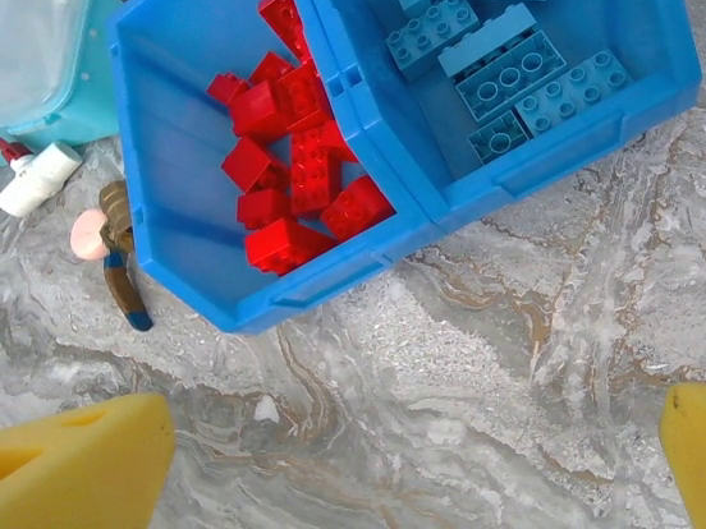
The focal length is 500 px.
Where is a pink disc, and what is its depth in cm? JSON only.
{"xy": [88, 237], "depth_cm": 44.7}
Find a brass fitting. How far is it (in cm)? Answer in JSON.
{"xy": [119, 216], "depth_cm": 41.5}
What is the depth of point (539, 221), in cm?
30.9
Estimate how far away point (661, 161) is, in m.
0.289
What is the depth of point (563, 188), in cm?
30.8
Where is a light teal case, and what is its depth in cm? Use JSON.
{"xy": [39, 44], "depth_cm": 42.0}
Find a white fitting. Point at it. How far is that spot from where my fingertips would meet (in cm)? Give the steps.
Where the fingertips would meet: at (416, 411), depth ≈ 9.3 cm
White fitting: at (39, 178), depth ≈ 48.8 cm
Ahead = object depth - fingertip depth = 48.8 - 9.3 = 39.5 cm
Right of the fingertips ≈ -36.8 cm
Down from the fingertips ≈ -8.0 cm
Straight-line distance = √(ahead² + right² + down²) = √(39.5² + (-36.8)² + (-8.0)²) = 54.6 cm
